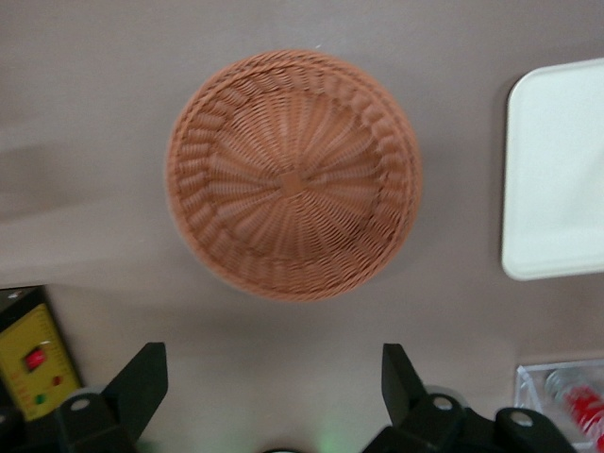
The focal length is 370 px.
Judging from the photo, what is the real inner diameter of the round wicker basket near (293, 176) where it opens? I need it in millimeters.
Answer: 271
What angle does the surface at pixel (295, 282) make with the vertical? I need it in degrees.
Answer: 29
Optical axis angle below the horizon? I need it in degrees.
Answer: 70
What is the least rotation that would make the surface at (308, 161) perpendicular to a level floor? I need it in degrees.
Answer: 89
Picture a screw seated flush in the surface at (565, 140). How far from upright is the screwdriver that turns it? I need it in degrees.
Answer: 0
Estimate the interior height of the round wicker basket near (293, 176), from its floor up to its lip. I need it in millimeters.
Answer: 47
